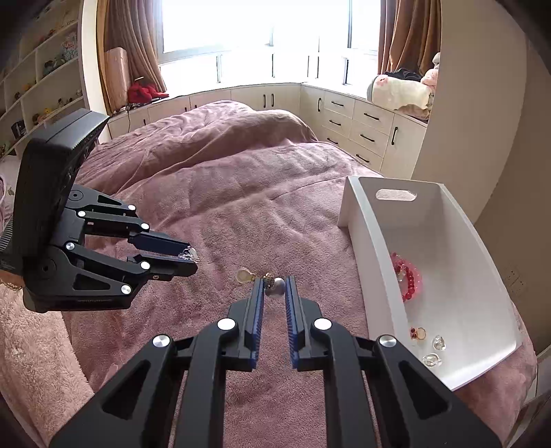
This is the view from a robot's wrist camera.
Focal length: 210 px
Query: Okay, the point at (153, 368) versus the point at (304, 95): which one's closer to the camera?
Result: the point at (153, 368)
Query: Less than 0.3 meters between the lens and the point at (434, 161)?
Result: no
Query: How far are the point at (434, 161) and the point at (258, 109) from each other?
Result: approx. 1.54 meters
